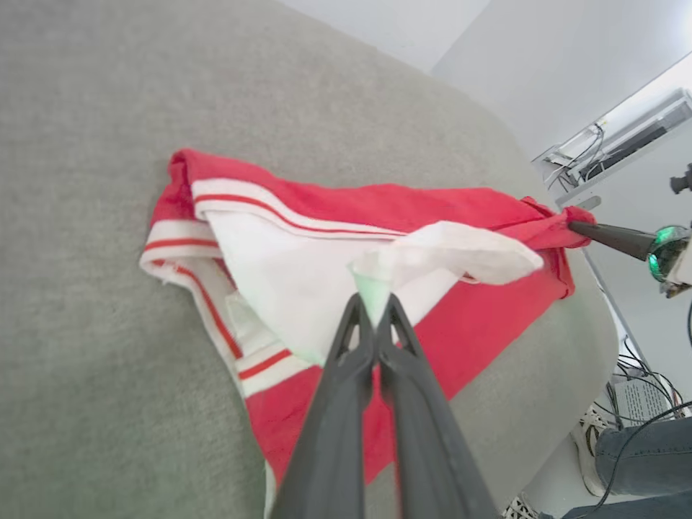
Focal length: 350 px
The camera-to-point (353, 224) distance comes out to 0.226 metres.
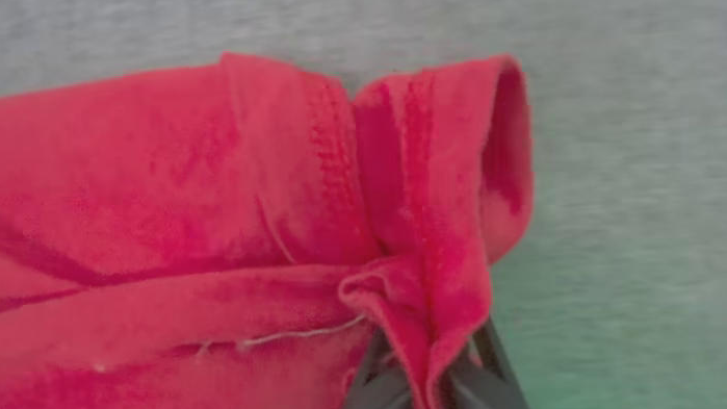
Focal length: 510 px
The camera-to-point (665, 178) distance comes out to 0.109 metres.
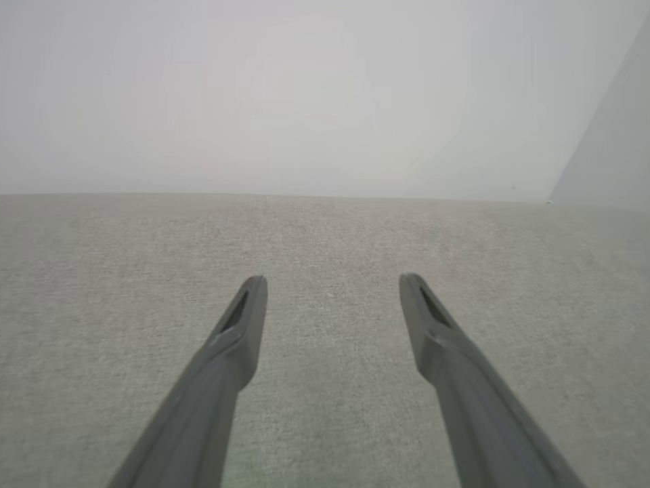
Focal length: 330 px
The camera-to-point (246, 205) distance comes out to 0.332 metres.
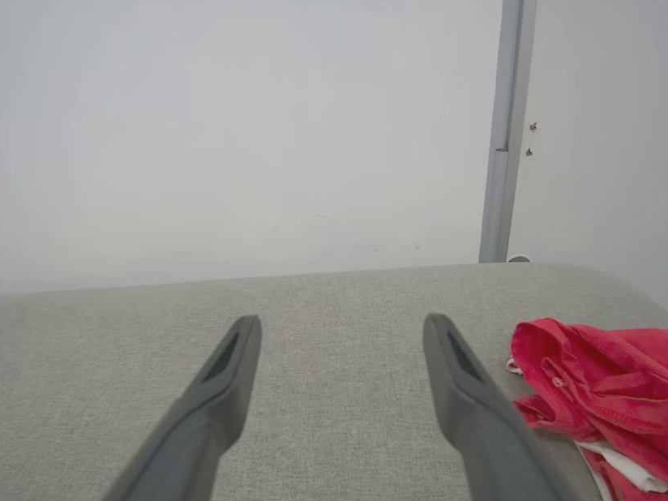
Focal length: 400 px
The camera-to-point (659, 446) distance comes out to 0.199 metres.
